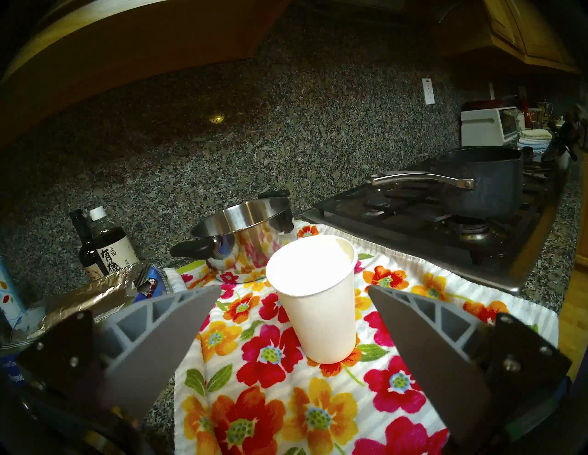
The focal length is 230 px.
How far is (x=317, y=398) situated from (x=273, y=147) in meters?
0.588

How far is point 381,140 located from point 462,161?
0.429 m

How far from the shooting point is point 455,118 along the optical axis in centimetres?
97.9

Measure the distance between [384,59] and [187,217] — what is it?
86.2cm

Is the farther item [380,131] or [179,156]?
[380,131]

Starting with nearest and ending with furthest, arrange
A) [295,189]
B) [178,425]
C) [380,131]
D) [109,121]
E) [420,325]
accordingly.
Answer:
[420,325], [178,425], [109,121], [295,189], [380,131]

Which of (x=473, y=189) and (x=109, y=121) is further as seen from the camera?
(x=109, y=121)

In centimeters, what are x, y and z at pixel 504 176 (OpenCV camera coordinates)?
(31.7, -7.9, 28.2)

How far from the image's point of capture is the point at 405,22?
28.37 inches

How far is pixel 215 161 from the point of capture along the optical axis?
56.3 cm

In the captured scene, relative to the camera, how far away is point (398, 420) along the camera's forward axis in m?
0.144

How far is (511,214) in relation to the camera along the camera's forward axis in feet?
0.987

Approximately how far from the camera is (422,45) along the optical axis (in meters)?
0.787

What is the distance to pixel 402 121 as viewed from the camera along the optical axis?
0.822 m

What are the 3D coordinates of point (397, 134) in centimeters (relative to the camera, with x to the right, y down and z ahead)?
(40.4, -36.5, 82.4)

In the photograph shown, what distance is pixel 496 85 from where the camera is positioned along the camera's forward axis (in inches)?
45.57

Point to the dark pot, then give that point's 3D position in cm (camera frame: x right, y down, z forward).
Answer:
[483, 184], at (28.9, -6.8, 30.1)

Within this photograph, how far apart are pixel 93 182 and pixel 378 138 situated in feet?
2.866

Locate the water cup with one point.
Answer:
(314, 302)
